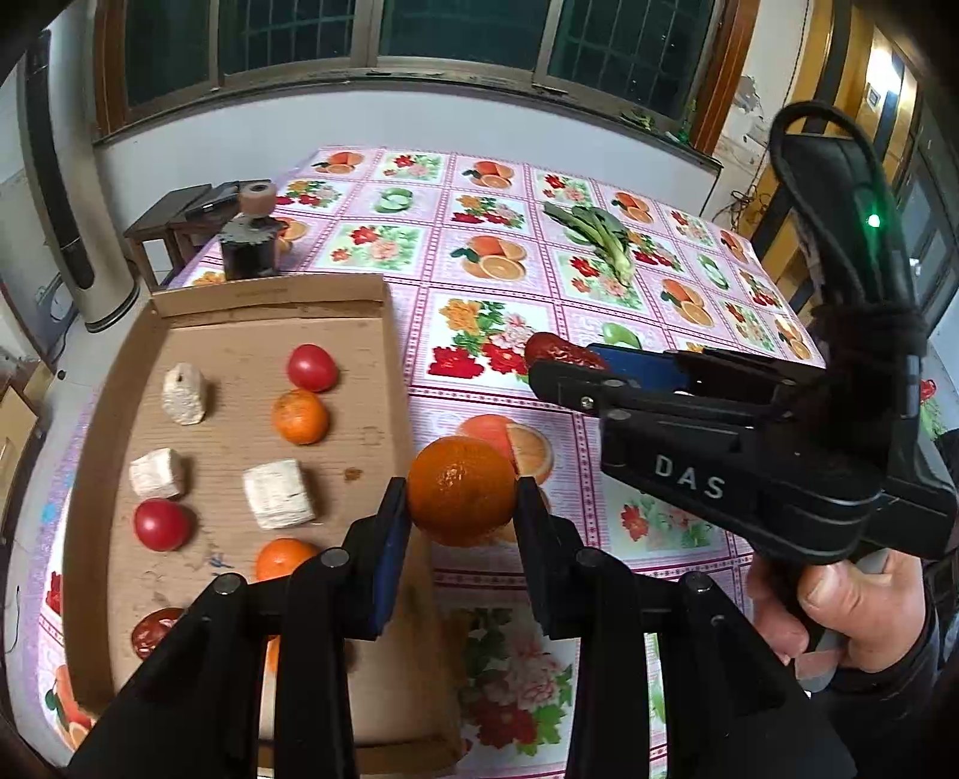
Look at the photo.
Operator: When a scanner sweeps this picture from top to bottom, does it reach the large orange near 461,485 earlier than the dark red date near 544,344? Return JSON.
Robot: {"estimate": "no"}
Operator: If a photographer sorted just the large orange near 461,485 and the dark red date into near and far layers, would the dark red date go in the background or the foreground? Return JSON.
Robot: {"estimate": "the background"}
